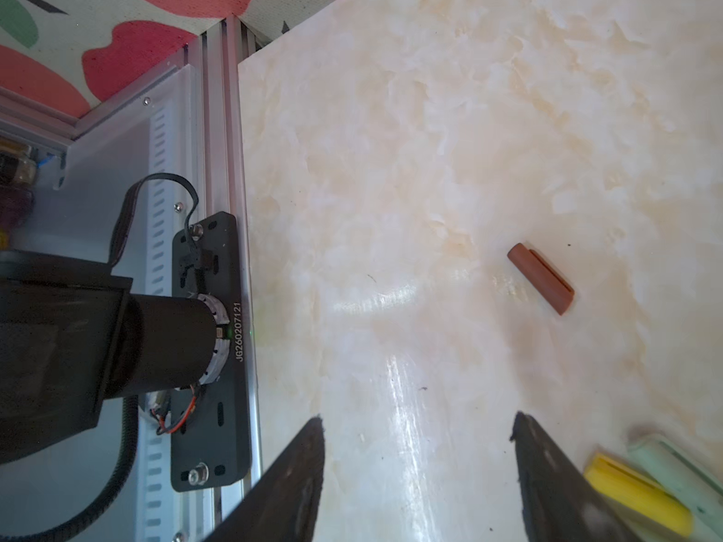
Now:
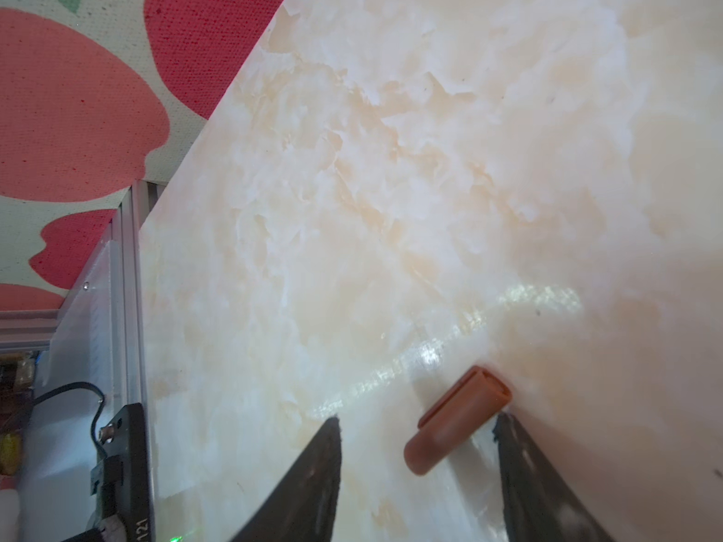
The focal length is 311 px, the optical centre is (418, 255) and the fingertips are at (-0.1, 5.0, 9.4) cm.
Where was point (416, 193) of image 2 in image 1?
[586, 97]
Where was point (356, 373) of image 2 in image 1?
[509, 205]
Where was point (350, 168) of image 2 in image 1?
[527, 67]
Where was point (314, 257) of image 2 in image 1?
[478, 124]
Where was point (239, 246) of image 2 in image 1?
[390, 102]
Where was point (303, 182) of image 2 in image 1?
[475, 66]
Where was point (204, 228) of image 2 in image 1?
[343, 79]
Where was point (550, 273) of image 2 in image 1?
[675, 162]
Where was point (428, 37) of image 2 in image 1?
out of view
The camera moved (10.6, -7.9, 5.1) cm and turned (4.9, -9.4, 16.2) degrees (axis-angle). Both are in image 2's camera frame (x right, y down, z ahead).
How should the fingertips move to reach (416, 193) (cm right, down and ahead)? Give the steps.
In image 1: (586, 97)
Lens distortion: small
Corrected for the turn = (586, 97) rotated by (-4.9, 9.4, -16.2) degrees = (596, 67)
Disparity in x = 596 - 416 = 180 px
Pixels from centre = 596 - 418 = 178 px
Depth = (focal length * move right - pixels from centre * move ahead) / disparity = (311 * 10.6 - 178 * 5.1) / 180 = (3296.6 - 907.8) / 180 = 2388.8 / 180 = 13.3 cm
Right of the camera ~ -0.1 cm
Down from the camera ~ -2.5 cm
Offset = (right, down, depth) - fingertips = (-0.1, -2.5, 13.3) - (-0.1, 5.0, 9.4) = (0.0, -7.5, 3.9) cm
If I closed now, would that point be between the fingertips? no
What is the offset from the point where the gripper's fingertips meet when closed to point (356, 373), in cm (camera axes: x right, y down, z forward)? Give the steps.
In image 1: (509, 205)
Lens distortion: small
Corrected for the turn = (509, 205) rotated by (-4.9, 9.4, -16.2) degrees = (550, 198)
Disparity in x = 550 - 356 = 194 px
Pixels from centre = 550 - 418 = 132 px
Depth = (focal length * move right - pixels from centre * move ahead) / disparity = (311 * 10.6 - 132 * 5.1) / 194 = (3296.6 - 673.2) / 194 = 2623.4 / 194 = 13.5 cm
Right of the camera ~ -2.7 cm
Down from the camera ~ 4.8 cm
Offset = (right, down, depth) - fingertips = (-2.7, 4.8, 13.5) - (-0.1, 5.0, 9.4) = (-2.6, -0.2, 4.1) cm
If I closed now, would that point be between the fingertips? no
